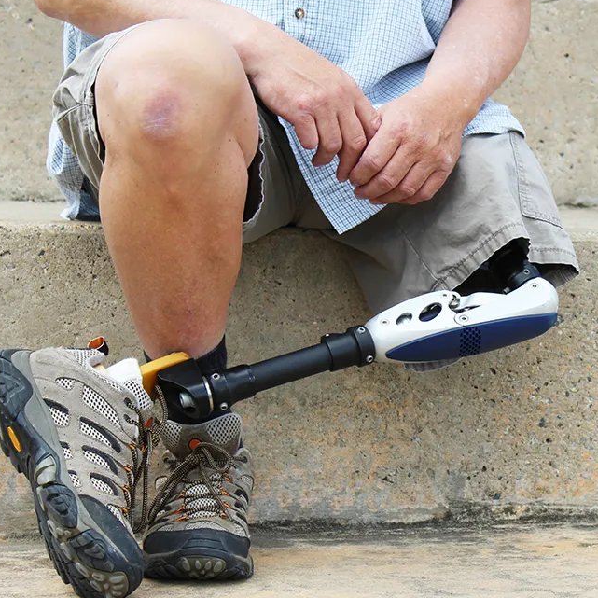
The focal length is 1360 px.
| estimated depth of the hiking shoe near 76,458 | 1.385 m. |
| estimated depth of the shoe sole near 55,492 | 1.348 m. |
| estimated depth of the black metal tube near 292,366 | 1.583 m. |
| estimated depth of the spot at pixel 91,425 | 1.419 m. |
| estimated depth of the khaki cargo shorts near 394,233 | 1.715 m. |
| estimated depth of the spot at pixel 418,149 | 1.575 m. |
